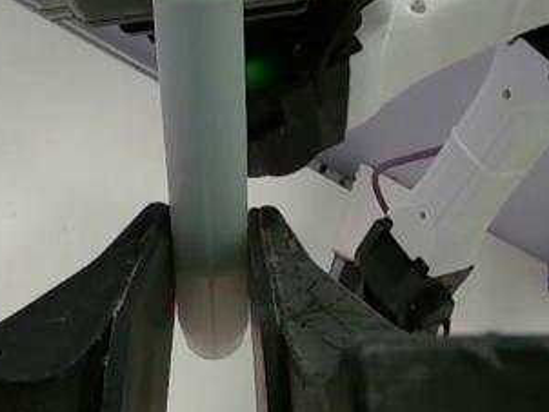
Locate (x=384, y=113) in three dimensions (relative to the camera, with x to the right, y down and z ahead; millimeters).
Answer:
(134, -115, 876)

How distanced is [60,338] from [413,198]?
510 mm

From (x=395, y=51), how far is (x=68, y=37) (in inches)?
24.22

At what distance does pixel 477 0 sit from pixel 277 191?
1.584 ft

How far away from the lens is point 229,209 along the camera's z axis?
126 millimetres

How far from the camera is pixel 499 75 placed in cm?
47.6

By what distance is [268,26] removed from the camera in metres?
0.292

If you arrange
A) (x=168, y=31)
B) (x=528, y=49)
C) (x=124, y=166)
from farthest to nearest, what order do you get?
(x=124, y=166)
(x=528, y=49)
(x=168, y=31)

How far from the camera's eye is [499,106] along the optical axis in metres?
0.482

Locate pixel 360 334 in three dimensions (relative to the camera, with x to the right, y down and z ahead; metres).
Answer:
(0.010, 0.014, 0.082)

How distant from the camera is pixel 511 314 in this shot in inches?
32.66

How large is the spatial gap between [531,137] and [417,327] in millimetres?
191

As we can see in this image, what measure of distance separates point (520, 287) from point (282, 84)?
0.674 meters

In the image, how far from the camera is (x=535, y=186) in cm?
88.1

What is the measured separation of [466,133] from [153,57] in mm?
505

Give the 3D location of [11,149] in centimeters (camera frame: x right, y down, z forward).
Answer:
(-25.0, -5.4, 66.4)

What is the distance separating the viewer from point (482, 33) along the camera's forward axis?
356mm

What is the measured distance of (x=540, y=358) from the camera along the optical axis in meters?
0.035

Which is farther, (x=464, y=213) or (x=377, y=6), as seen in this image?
(x=464, y=213)

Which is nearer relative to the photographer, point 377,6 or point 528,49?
point 377,6

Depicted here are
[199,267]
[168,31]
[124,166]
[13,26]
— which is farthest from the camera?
[13,26]

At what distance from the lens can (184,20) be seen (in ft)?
0.351

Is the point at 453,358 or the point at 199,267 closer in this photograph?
the point at 453,358
